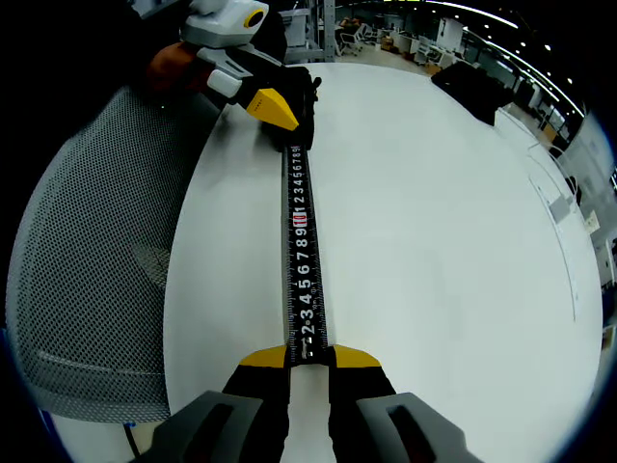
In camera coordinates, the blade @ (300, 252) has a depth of 5.2 inches.
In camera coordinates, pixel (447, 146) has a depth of 8.4 inches.
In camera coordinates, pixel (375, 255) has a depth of 6.0 inches.
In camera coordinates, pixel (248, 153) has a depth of 8.1 inches.
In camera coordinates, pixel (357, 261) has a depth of 6.0 inches.
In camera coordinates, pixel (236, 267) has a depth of 6.0 inches.
